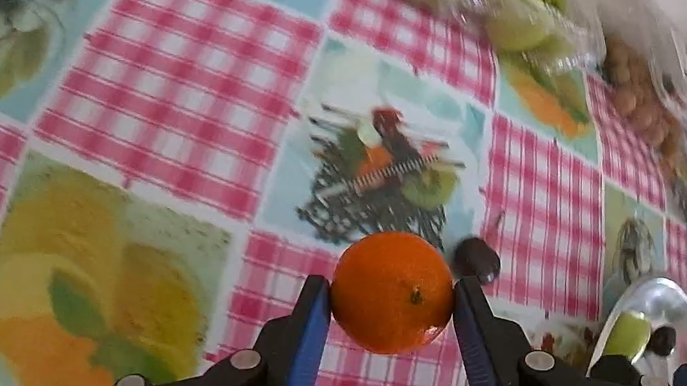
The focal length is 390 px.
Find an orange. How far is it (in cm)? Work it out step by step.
Location: (392, 284)
Endpoints: (391, 232), (391, 353)
Apparent span = 353 − 232 = 121 px
Real span ≈ 3.8 cm
Distance = focal length × real span ÷ apparent span = 390 × 3.8 ÷ 121 = 12.2 cm
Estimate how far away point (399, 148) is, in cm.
22.2
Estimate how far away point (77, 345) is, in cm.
11.8
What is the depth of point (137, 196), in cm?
15.2
